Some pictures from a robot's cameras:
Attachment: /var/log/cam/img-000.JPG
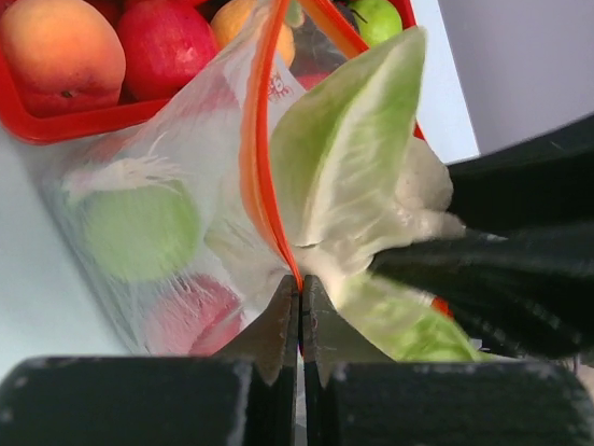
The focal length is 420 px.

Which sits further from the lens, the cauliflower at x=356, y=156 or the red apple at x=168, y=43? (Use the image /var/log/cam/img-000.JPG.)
The red apple.

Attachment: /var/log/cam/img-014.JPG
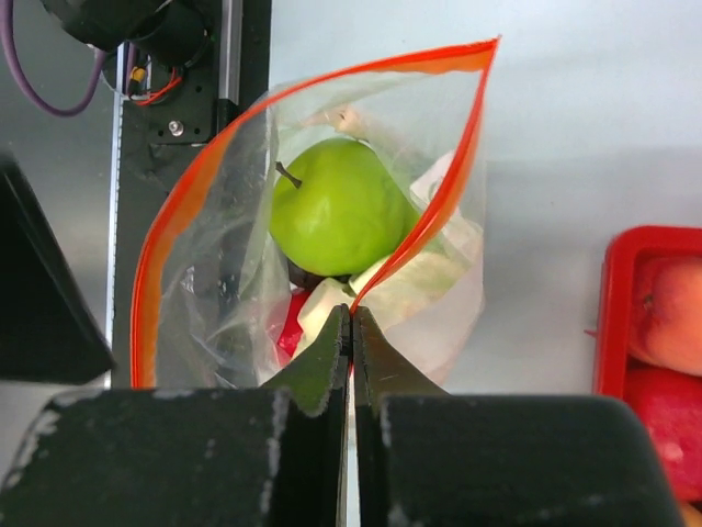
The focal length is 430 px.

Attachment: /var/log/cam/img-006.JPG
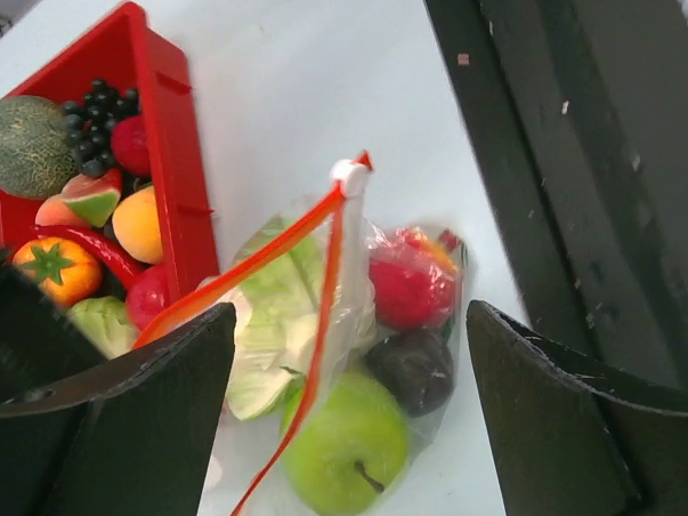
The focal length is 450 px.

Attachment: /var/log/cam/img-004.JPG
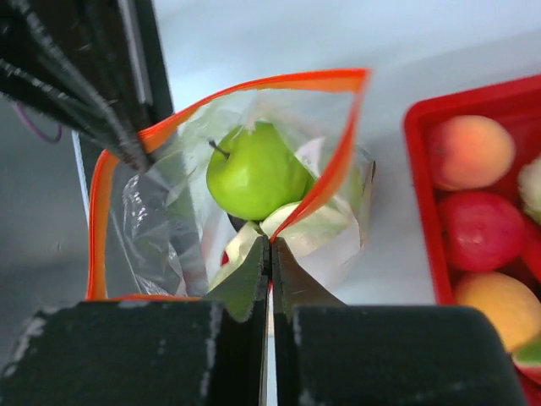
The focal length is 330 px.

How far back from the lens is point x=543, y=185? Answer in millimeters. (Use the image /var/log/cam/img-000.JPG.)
154 mm.

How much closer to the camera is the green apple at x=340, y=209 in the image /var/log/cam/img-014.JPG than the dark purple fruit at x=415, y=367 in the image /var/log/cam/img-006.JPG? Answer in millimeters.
57 mm.

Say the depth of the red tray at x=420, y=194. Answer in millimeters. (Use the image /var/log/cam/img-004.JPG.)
309 mm.

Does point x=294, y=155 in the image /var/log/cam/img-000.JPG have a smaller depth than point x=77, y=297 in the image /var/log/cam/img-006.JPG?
Yes.

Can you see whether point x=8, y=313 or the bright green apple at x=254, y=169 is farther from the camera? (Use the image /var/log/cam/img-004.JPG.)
Point x=8, y=313.

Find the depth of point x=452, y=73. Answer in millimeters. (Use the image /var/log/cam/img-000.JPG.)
688 mm.

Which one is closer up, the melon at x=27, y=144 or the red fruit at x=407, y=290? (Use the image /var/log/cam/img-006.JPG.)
The red fruit.

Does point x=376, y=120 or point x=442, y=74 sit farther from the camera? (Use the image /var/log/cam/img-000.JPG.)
Point x=442, y=74.

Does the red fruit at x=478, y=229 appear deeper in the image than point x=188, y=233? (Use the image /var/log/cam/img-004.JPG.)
No.

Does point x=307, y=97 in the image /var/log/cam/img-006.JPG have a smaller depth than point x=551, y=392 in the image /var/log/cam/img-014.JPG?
No.

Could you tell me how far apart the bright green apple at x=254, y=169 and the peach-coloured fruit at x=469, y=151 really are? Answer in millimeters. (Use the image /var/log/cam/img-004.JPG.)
202 mm.

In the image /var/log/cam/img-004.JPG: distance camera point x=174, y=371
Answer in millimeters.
31 mm.

